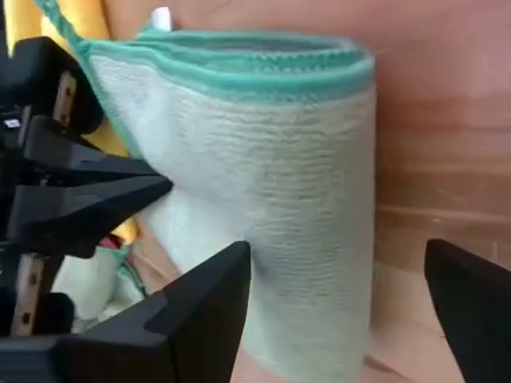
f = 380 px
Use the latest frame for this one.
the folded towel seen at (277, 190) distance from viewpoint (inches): 4
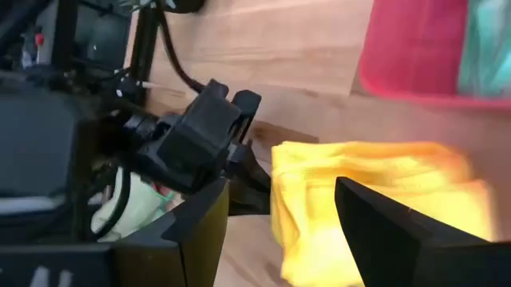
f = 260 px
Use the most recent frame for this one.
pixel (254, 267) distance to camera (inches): 12
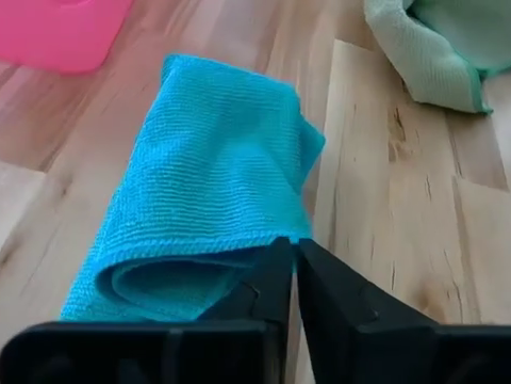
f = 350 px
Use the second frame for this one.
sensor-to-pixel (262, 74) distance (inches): 13
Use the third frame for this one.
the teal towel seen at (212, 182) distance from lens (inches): 5
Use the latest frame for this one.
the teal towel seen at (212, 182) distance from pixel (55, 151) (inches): 4
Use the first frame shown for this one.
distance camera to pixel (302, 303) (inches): 5
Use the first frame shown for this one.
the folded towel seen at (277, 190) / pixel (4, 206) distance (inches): 6
